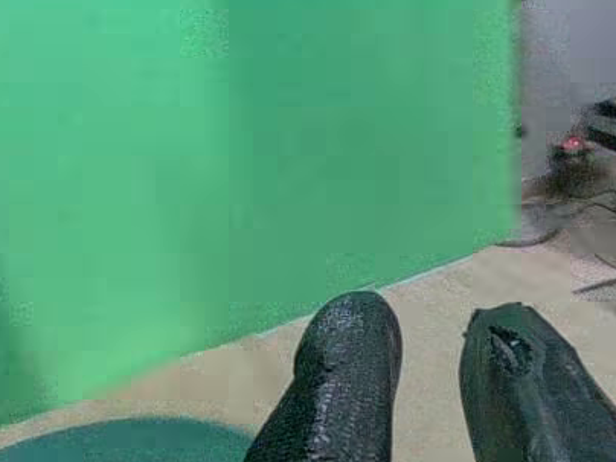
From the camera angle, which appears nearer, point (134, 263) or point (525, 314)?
point (525, 314)

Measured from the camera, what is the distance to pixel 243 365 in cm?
40.4

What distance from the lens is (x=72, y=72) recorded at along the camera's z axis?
34.9 cm

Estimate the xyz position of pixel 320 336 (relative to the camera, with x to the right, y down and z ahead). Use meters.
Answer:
(0.002, 0.014, 0.080)

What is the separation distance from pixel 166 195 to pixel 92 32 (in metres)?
0.10

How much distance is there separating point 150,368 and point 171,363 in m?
0.01

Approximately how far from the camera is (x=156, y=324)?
40.0 centimetres

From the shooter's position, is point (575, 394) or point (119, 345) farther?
point (119, 345)

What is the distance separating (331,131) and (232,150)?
0.07 m

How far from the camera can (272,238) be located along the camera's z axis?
416 mm

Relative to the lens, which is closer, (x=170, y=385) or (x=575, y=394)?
(x=575, y=394)

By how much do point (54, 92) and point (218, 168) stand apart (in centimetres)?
9.6

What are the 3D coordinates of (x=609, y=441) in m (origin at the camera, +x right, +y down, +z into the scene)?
(0.031, 0.022, 0.059)

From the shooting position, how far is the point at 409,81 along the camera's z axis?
1.389 feet

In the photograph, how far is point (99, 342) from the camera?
38.8 centimetres

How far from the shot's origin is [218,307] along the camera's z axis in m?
0.41

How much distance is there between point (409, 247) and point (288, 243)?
98 mm

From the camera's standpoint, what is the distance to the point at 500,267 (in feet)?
1.56

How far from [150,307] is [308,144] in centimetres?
14.3

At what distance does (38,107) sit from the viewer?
347 millimetres

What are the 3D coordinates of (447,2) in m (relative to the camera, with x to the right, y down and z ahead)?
(0.093, -0.152, 0.417)
